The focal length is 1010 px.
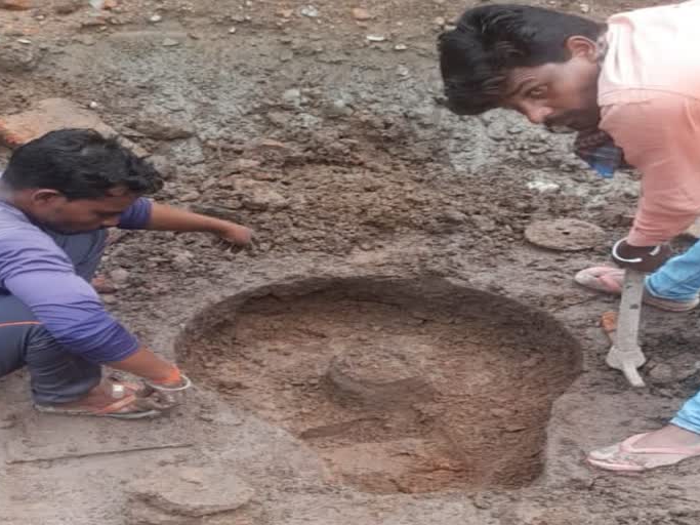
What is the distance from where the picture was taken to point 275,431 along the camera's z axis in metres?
2.89

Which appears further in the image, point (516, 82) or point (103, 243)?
point (103, 243)

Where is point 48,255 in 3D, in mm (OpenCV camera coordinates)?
(-773, -17, 2601)

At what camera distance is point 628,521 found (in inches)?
98.9

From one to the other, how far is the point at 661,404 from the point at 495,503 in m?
0.69

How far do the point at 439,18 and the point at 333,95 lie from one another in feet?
2.16

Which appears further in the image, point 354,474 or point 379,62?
point 379,62

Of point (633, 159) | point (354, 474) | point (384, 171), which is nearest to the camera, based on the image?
point (633, 159)

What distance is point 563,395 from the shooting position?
10.0 ft

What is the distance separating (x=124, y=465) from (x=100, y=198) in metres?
0.72

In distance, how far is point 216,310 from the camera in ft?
11.6

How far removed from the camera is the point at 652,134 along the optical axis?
7.29 ft

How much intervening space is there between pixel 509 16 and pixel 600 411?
1238 millimetres

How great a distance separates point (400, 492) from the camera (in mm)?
2953

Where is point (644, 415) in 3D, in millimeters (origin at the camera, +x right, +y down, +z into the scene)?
(852, 444, 2906)

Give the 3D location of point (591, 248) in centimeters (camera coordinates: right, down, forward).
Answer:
(92, -5, 384)

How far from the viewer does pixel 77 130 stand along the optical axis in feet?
9.23

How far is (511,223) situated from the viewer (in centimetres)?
402

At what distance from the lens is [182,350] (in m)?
3.33

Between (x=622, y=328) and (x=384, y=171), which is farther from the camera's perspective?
(x=384, y=171)

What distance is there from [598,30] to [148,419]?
1.61 m

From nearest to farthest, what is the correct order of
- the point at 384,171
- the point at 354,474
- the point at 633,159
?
the point at 633,159, the point at 354,474, the point at 384,171

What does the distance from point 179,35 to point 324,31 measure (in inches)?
26.4
